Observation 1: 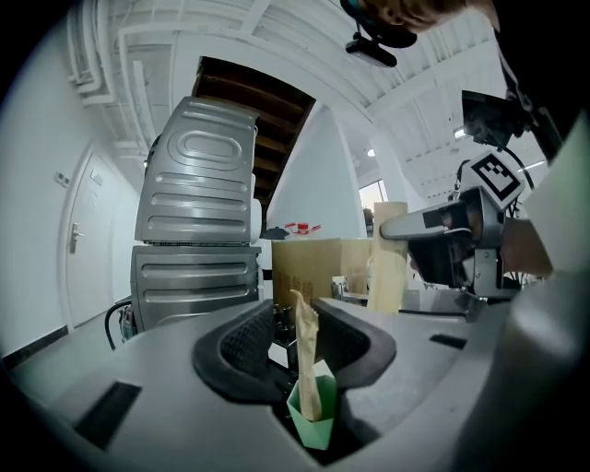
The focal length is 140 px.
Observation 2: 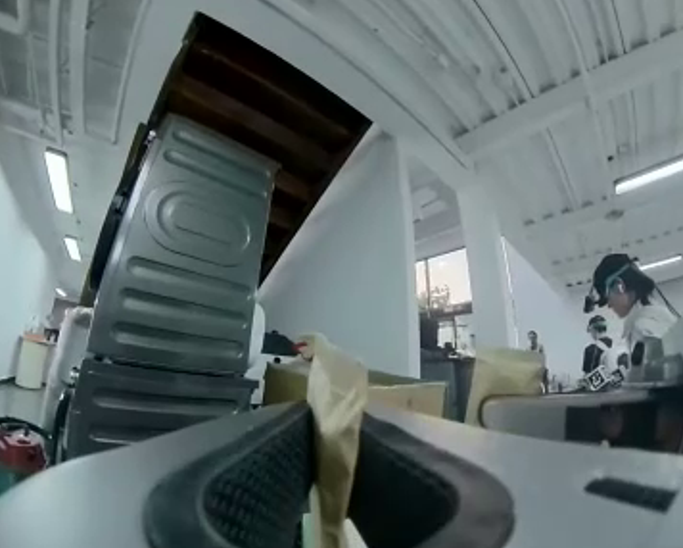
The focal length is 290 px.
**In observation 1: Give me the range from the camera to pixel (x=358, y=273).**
Approx. 53.6 cm

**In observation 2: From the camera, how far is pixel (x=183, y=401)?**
Approx. 70.3 cm

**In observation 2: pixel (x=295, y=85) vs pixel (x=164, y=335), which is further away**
Pixel (x=295, y=85)

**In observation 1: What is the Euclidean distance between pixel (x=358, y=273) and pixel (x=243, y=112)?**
Approx. 105.2 cm

